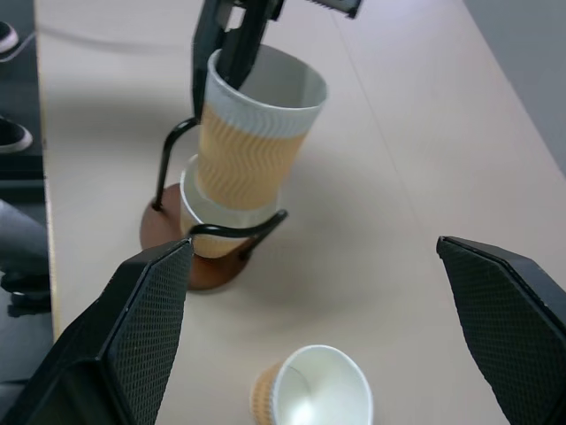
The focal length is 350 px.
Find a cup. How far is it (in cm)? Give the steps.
Location: (317, 387)
Edges: (255, 385), (368, 385)
Apparent size = 368 - 255 = 113 px
Actual size: about 8.9 cm
Depth = focal length * actual size / apparent size = 350 * 8.9 / 113 = 27.6 cm
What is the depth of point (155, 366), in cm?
7.4
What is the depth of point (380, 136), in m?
0.48
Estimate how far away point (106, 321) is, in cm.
6.2
